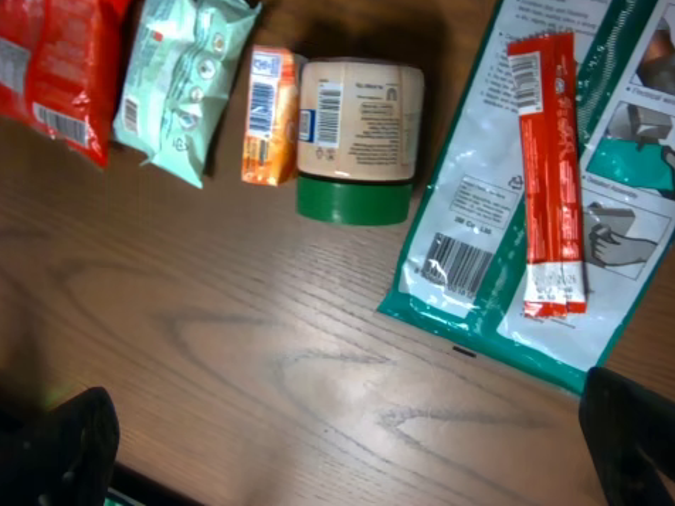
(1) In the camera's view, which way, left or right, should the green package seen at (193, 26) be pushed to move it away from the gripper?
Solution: left
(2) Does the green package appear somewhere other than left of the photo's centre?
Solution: no
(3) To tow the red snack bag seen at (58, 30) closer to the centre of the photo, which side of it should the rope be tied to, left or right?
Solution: right
